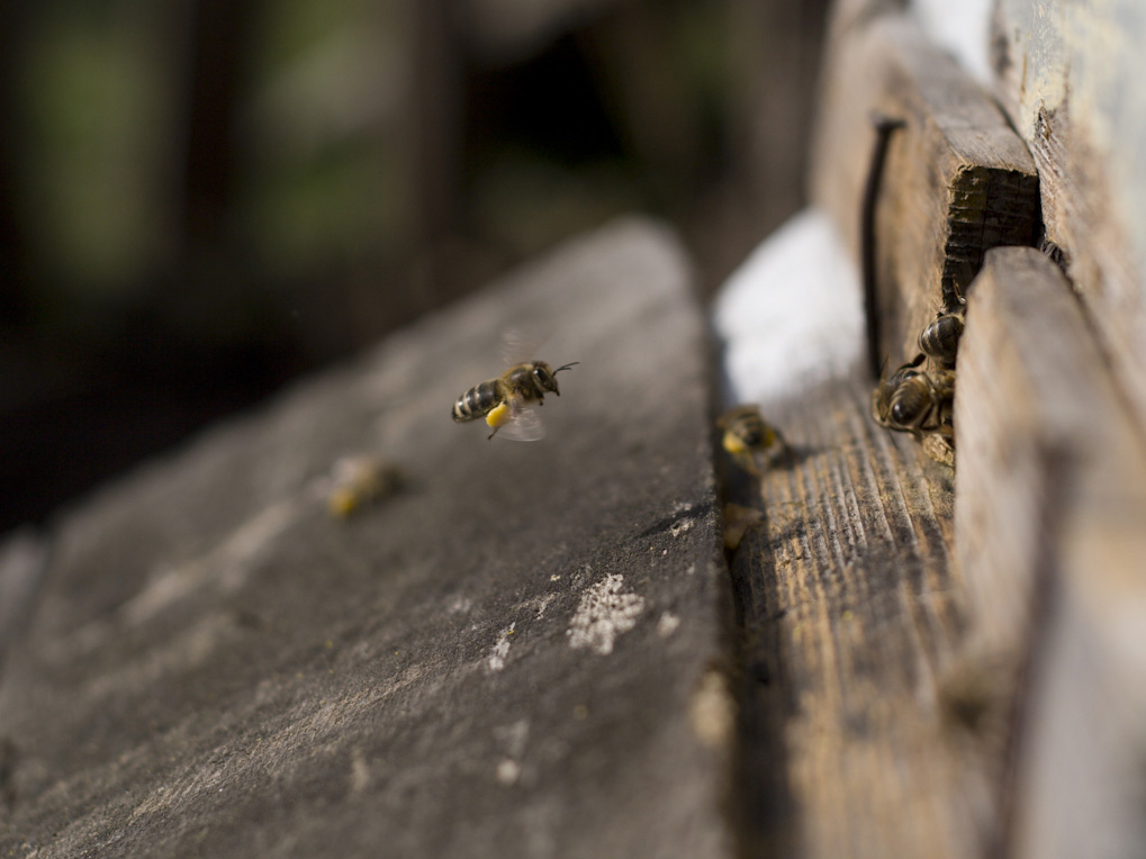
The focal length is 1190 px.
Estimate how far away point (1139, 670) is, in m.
0.06
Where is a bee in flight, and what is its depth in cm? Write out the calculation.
Location: (511, 400)
Endpoints: (458, 422), (580, 362)
Size in pixels = √((580 − 458)² + (422 − 362)²) = 136 px
Real size ≈ 1.5 cm
Depth = focal length × real size / size in pixels = 1190 × 1.5 / 136 = 13.1 cm
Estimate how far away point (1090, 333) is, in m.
0.08
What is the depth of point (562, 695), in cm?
8.4
